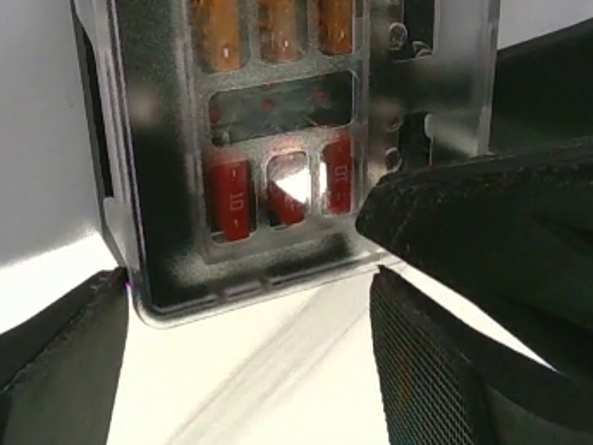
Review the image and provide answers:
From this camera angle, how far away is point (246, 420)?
207 millimetres

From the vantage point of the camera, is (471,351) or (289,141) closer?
(471,351)

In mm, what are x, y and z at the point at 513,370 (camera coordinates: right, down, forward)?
(29, 19, 92)

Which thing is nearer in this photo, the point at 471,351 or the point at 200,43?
the point at 471,351

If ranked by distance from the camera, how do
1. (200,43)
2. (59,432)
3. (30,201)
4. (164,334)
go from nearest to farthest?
(59,432), (200,43), (30,201), (164,334)

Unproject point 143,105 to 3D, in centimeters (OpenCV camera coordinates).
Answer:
(-2.7, -2.1, 12.0)

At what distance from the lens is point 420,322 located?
0.363 feet

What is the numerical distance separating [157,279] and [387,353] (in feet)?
0.154

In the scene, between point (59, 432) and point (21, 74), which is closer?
point (59, 432)

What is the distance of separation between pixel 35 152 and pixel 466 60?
9.7 cm

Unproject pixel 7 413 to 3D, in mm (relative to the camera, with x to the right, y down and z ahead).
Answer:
(-33, 22, 76)

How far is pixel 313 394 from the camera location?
21.5 centimetres

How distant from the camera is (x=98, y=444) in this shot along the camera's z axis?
121 millimetres

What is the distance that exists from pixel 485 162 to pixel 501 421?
0.060 m

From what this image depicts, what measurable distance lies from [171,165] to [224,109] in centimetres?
1.5

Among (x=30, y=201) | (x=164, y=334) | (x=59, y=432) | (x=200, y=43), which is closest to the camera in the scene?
(x=59, y=432)

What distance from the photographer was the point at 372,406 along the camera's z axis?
22.7 centimetres

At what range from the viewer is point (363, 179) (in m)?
0.147

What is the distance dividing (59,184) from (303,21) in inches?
2.68

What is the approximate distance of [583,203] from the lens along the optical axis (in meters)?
0.106

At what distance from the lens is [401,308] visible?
0.393 feet

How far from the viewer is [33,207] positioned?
15.2 centimetres

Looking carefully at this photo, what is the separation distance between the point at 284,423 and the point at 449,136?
4.32 inches
